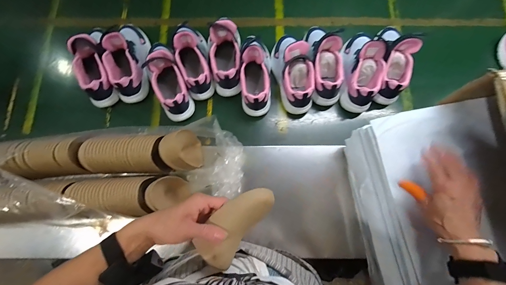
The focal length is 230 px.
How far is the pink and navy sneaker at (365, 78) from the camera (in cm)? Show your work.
Edge pixels: (363, 32), (358, 113)
Actual size parallel to the image plane: about 21.0 cm
Apparent size = sqrt((363 - 358)^2 + (113 - 32)^2) = 81 px
Distance = focal length * actual size / apparent size = 230 * 21.0 / 81 = 59.6 cm
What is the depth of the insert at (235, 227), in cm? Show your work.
Edge pixels: (264, 188), (208, 264)
Actual size parallel to the image plane: about 13.9 cm
Apparent size = sqrt((264 - 208)^2 + (264 - 188)^2) = 94 px
Distance = focal length * actual size / apparent size = 230 * 13.9 / 94 = 34.0 cm
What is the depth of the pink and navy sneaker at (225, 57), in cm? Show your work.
Edge pixels: (224, 17), (223, 97)
Actual size parallel to the image plane: about 20.7 cm
Apparent size = sqrt((224 - 223)^2 + (97 - 17)^2) = 80 px
Distance = focal length * actual size / apparent size = 230 * 20.7 / 80 = 59.5 cm
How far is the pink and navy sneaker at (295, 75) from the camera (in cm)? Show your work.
Edge pixels: (285, 35), (300, 114)
Actual size parallel to the image plane: about 21.3 cm
Apparent size = sqrt((300 - 285)^2 + (114 - 35)^2) = 80 px
Distance = focal length * actual size / apparent size = 230 * 21.3 / 80 = 61.2 cm
